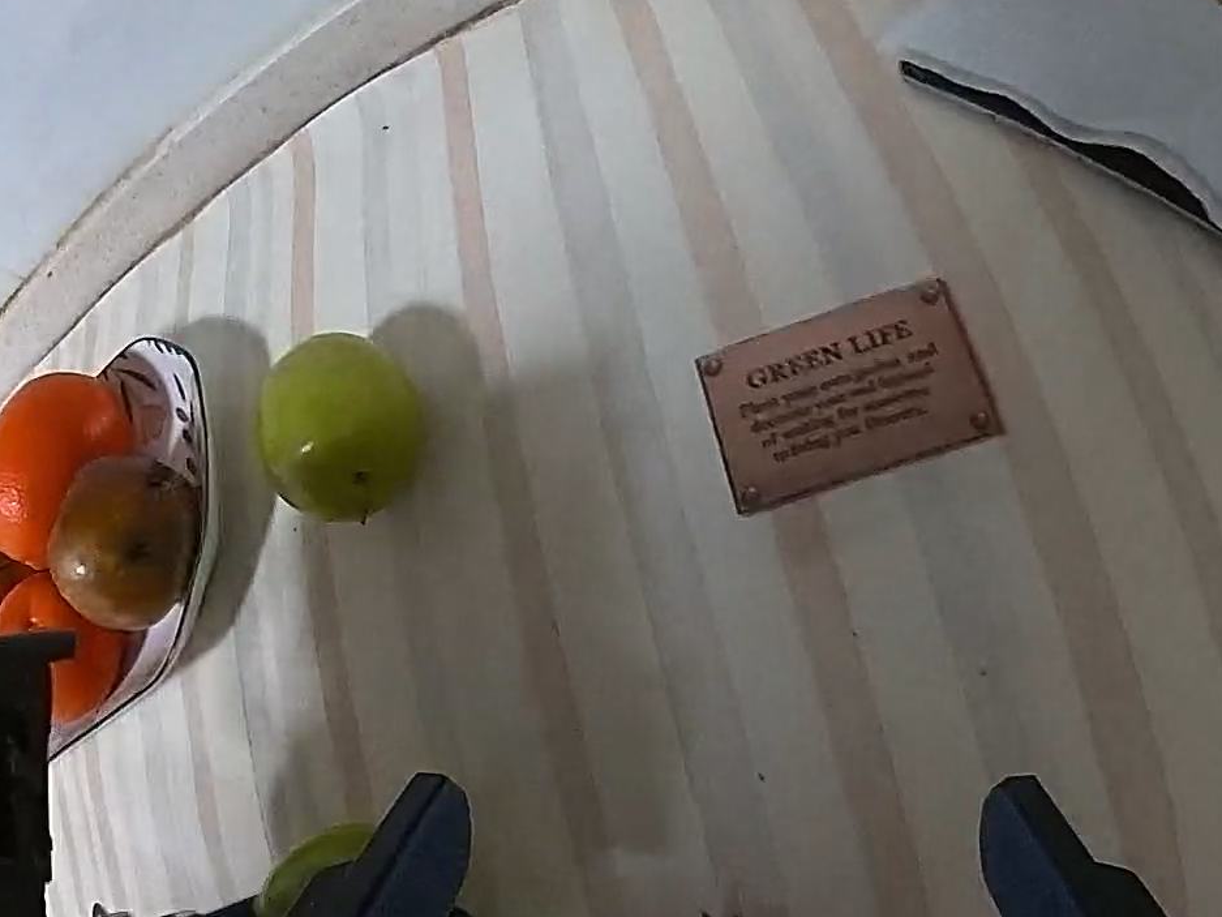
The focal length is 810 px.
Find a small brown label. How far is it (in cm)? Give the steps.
Pixel: (875, 384)
Edges: (716, 436), (972, 353)
Apparent size = sqrt((972 - 716)^2 + (436 - 353)^2) = 269 px
Real size: about 7.2 cm
Depth = focal length * real size / apparent size = 810 * 7.2 / 269 = 21.7 cm
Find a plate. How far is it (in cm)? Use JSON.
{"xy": [151, 372], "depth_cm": 27.4}
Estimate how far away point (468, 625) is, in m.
0.230
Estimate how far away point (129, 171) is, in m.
0.279
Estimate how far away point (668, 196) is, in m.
0.232
